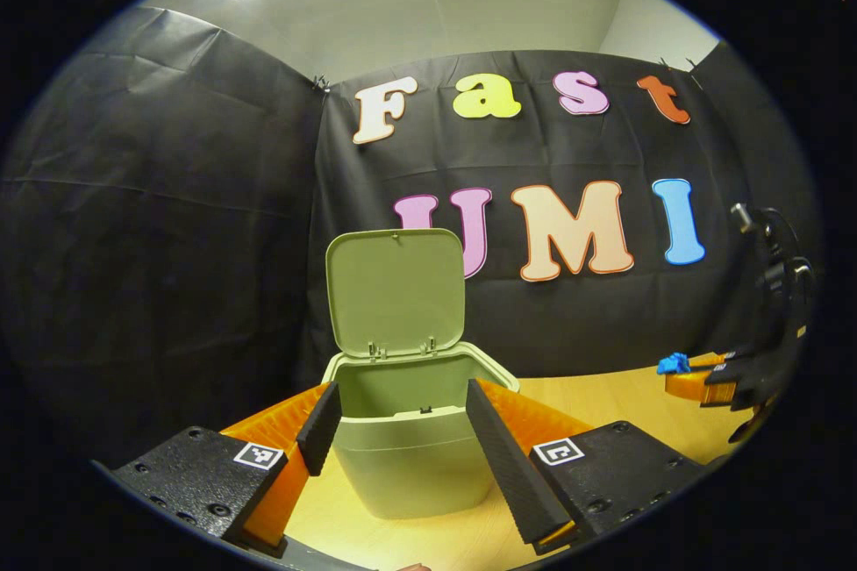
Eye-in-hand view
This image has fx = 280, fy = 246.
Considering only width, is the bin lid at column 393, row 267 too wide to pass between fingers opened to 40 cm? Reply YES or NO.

NO

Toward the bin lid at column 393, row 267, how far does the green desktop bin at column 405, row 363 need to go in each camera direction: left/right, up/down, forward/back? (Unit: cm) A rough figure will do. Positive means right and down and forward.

[-2, -17, -2]

